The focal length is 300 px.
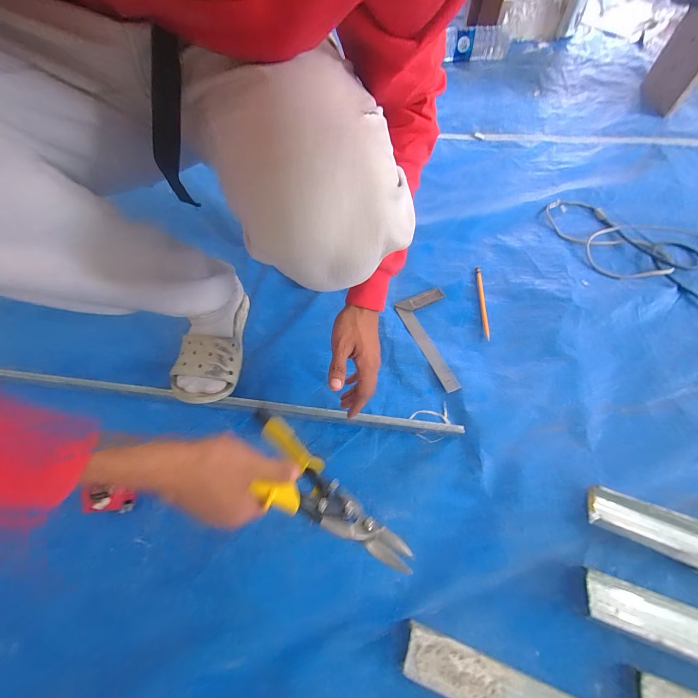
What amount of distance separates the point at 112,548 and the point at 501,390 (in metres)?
0.658

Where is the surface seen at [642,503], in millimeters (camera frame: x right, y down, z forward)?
(395, 209, 408)

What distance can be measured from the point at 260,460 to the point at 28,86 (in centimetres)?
37.0

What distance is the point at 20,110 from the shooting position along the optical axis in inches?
9.88

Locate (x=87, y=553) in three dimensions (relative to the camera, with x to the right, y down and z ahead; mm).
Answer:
(-397, 310, 459)

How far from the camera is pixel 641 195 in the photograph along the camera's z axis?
695 mm

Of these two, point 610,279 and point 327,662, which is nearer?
point 327,662

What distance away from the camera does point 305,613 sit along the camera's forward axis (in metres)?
0.404

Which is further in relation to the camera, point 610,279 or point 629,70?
point 629,70

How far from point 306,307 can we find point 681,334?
0.697m

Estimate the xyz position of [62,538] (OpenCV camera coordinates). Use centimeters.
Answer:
(-44.4, 29.5, 46.9)

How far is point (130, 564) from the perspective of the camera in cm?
44.4

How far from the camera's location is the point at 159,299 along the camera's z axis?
0.378 meters

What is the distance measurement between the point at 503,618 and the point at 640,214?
827mm

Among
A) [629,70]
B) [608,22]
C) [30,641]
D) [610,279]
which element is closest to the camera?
[30,641]

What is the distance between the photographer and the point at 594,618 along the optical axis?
14.40 inches

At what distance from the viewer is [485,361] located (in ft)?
1.782

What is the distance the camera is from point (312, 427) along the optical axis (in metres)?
0.511

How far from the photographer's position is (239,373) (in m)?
0.547

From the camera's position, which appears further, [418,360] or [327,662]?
[418,360]

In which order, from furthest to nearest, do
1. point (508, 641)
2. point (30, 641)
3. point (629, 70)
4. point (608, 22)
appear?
point (608, 22)
point (629, 70)
point (30, 641)
point (508, 641)

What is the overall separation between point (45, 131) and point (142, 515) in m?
0.498

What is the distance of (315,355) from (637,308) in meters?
0.609
